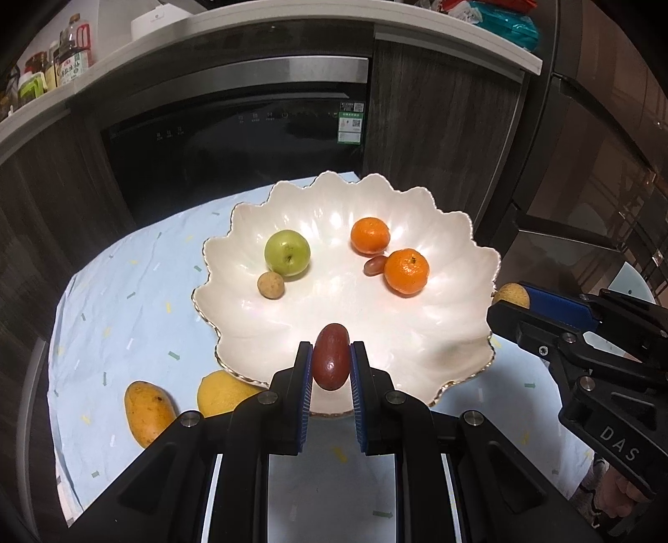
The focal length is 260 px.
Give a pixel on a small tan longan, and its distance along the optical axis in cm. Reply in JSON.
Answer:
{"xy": [272, 285], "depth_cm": 24.4}

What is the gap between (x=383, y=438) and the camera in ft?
0.212

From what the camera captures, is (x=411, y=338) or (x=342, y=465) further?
(x=411, y=338)

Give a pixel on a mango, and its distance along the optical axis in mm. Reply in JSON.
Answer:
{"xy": [147, 411], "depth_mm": 149}

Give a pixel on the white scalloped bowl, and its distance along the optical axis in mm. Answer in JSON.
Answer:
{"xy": [442, 334], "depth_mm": 224}

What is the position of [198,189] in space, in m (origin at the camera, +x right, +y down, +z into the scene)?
(-0.298, -0.213, 0.498)

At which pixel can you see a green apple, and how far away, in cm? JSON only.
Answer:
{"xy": [287, 252], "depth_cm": 24.9}

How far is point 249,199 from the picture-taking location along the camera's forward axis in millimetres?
381

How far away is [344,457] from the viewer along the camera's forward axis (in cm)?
16.9

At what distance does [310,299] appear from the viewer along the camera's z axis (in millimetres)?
259

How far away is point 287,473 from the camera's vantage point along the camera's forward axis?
15.9 cm

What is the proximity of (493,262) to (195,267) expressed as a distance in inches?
13.26

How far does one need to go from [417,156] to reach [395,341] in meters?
0.406

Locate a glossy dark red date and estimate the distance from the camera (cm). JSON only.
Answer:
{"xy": [331, 361], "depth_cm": 10.8}

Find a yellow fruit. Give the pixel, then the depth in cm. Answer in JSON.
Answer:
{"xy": [221, 393], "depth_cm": 15.4}

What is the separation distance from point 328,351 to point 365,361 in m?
0.018

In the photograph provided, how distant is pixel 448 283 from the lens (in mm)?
259

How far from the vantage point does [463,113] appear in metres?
0.370

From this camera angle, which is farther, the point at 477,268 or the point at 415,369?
the point at 477,268

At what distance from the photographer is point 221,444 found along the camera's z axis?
63 millimetres

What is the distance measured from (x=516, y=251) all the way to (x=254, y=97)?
0.650 m

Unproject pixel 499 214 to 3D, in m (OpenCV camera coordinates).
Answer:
(0.410, -0.169, 0.510)

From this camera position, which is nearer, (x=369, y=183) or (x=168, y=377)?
(x=168, y=377)
